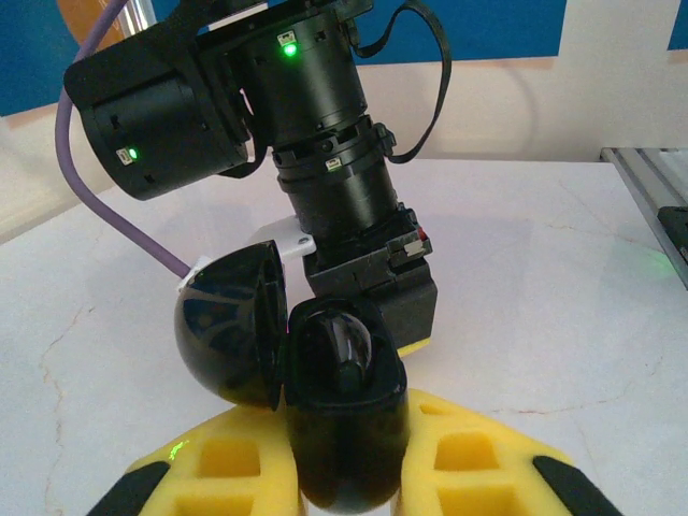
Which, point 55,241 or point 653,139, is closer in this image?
point 55,241

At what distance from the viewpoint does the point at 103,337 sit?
338 millimetres

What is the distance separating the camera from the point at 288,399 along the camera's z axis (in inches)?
2.82

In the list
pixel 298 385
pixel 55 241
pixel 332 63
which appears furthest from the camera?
pixel 55 241

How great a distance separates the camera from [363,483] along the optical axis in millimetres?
71

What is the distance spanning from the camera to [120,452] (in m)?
0.246

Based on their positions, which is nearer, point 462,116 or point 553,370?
point 553,370

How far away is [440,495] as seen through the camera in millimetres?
60

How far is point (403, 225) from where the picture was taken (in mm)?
217

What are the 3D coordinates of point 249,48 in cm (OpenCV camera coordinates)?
(-4.1, -8.9, 18.1)

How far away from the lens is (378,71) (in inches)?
25.31

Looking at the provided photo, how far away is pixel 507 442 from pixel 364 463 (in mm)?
24

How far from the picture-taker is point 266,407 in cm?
7.6

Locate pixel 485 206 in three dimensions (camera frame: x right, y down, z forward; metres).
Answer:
(0.159, -0.055, 0.477)

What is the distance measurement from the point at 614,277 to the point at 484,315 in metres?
0.121

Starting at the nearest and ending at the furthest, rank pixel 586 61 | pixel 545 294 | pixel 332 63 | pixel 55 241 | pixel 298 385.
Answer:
pixel 298 385 < pixel 332 63 < pixel 545 294 < pixel 55 241 < pixel 586 61

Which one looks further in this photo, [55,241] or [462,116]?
[462,116]

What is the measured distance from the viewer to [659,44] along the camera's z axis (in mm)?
525

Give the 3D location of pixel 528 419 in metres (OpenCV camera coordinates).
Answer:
(0.105, 0.094, 0.240)

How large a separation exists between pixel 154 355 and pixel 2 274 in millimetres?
258

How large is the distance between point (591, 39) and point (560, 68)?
4.6 cm

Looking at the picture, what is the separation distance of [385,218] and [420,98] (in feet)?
1.581

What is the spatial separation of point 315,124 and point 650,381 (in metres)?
0.250
